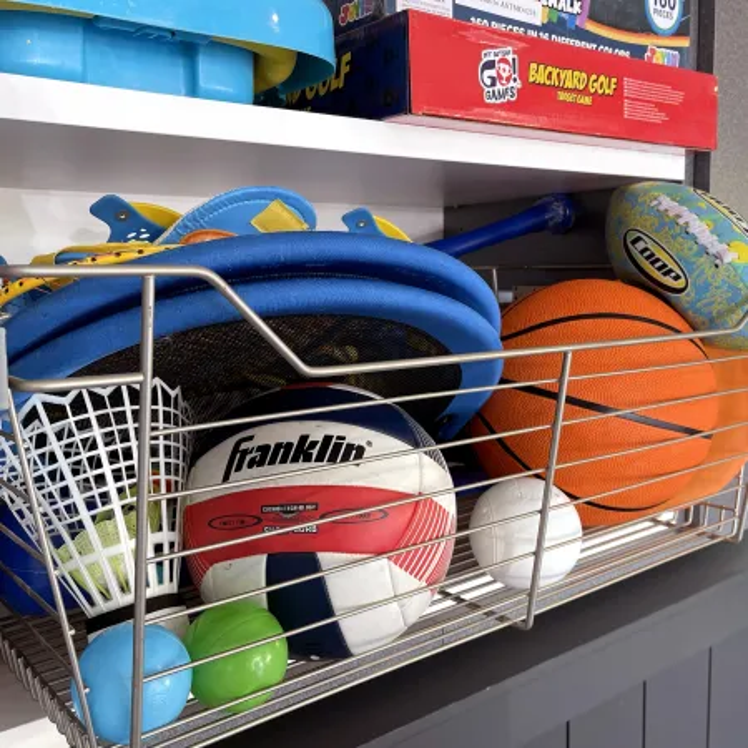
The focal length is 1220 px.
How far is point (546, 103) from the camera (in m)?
1.14
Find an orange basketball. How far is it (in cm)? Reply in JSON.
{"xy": [602, 399], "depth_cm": 109.5}
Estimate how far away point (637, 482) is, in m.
1.10
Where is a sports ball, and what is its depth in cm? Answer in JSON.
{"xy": [314, 504], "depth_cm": 91.2}
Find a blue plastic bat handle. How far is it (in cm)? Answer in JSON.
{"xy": [514, 226], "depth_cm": 133.3}
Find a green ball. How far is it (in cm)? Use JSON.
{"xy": [240, 664], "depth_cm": 85.7}
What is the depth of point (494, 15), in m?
1.12
